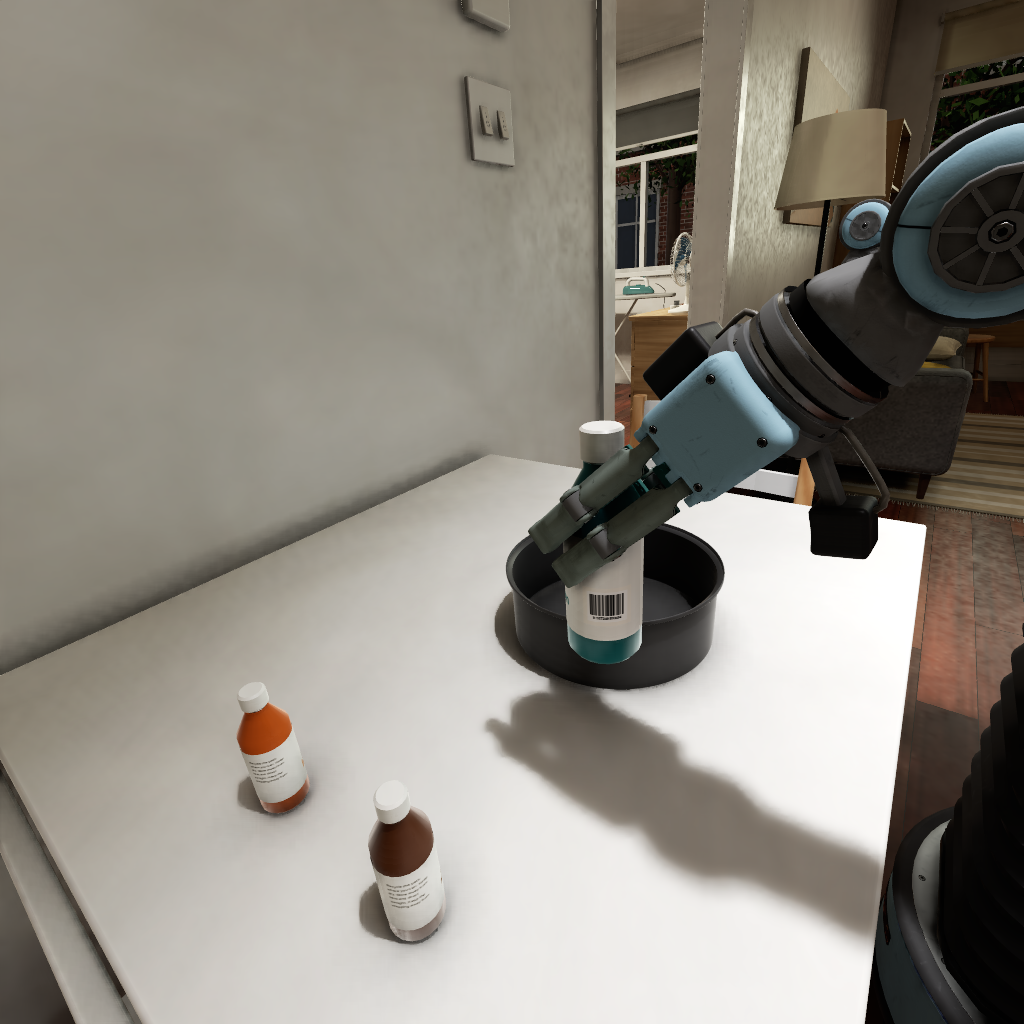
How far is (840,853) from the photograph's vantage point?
32.8 cm

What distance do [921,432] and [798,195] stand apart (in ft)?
3.870

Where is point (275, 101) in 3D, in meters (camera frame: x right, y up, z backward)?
(-0.306, 0.531, -0.691)

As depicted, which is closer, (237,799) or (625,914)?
(625,914)

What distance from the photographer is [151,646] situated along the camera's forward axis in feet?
1.911

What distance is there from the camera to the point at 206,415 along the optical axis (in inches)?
27.42

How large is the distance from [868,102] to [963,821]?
16.726 feet

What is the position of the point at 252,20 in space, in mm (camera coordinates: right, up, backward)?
(-317, 601, -653)

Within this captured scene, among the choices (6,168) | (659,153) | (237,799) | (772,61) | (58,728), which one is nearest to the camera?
(237,799)

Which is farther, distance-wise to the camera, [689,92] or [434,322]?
[689,92]

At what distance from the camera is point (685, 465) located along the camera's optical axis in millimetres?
247

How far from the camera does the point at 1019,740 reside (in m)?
0.615

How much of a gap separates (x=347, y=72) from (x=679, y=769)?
962 millimetres

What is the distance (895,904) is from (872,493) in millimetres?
2301

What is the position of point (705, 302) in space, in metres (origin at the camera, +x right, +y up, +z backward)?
(0.806, 0.873, -2.225)

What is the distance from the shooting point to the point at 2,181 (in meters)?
0.511

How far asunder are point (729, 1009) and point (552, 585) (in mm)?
405

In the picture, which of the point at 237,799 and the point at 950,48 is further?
the point at 950,48

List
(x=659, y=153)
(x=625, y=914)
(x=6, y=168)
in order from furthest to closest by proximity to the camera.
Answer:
1. (x=659, y=153)
2. (x=6, y=168)
3. (x=625, y=914)

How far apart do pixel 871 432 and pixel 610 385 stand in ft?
5.553

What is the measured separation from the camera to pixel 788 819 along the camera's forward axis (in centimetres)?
35.1

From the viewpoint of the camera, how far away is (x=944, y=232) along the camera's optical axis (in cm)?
16.7

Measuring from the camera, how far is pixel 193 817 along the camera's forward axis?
0.385 meters
